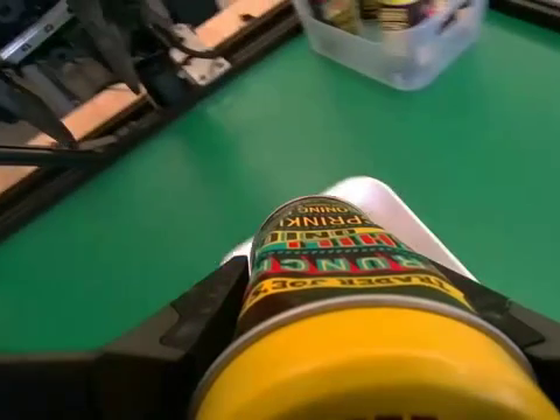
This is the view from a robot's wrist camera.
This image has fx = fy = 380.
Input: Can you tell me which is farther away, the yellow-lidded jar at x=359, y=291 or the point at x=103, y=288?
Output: The point at x=103, y=288.
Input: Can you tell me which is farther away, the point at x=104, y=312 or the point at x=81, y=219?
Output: The point at x=81, y=219.
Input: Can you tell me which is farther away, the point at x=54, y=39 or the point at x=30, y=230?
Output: The point at x=30, y=230.
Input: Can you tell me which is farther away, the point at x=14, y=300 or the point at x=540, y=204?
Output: The point at x=14, y=300.
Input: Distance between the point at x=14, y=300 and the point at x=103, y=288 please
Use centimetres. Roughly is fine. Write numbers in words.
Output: Thirteen centimetres.
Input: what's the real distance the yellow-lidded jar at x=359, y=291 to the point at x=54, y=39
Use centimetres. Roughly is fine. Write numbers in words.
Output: Thirty centimetres.
